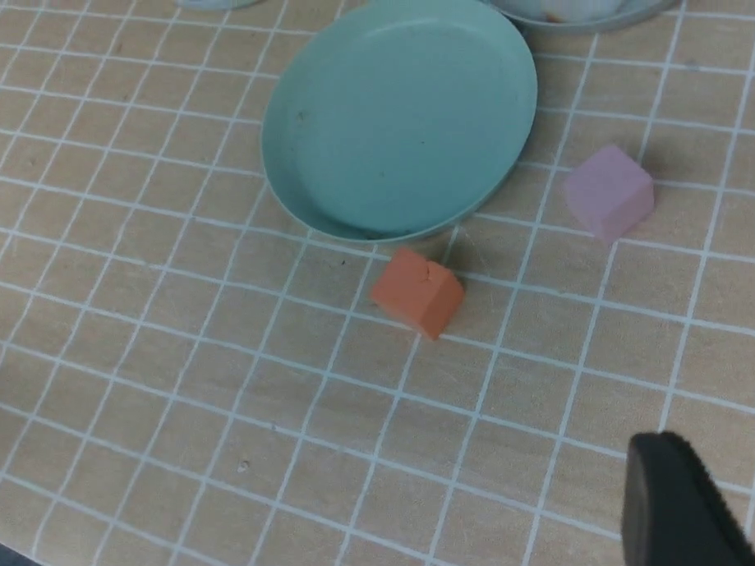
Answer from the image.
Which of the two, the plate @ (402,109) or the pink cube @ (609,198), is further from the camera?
plate

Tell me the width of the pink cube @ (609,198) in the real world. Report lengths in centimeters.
4.3

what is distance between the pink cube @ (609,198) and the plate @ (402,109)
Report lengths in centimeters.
17.1

